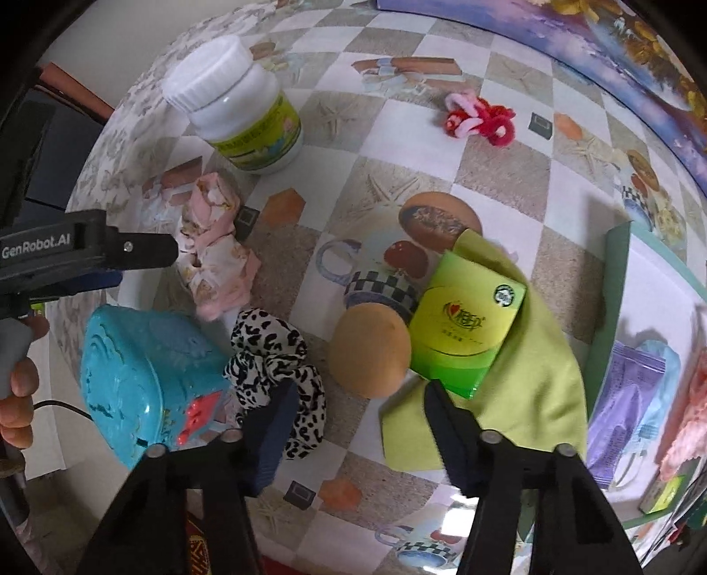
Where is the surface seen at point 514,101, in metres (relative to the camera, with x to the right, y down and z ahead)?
(0.128, -0.172, 0.145)

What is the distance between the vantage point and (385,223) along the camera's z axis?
0.16 m

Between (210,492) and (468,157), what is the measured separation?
0.701ft

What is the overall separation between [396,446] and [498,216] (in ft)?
0.52

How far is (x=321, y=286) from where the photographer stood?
0.17m

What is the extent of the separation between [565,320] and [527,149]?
0.412ft

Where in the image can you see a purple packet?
(623, 398)

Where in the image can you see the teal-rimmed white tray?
[619,265]

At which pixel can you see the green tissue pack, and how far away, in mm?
(468, 335), 124 mm

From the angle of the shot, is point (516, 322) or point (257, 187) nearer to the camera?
point (516, 322)

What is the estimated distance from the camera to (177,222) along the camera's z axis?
18.8 centimetres

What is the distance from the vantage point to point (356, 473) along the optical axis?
6.25 inches

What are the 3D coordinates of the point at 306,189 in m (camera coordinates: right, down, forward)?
(-0.035, -0.083, 0.170)

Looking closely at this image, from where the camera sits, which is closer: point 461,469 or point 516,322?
point 461,469

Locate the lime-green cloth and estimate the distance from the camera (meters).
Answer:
[530, 398], 0.120 meters

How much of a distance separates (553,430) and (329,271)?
16.5 cm

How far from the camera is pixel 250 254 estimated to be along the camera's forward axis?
16.6 centimetres

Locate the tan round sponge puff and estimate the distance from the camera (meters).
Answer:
[369,351], 0.132 meters

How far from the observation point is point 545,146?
5.57 inches

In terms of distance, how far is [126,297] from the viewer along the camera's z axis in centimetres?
19.8

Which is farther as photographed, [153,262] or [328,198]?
[328,198]

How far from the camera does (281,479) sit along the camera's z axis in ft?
0.55
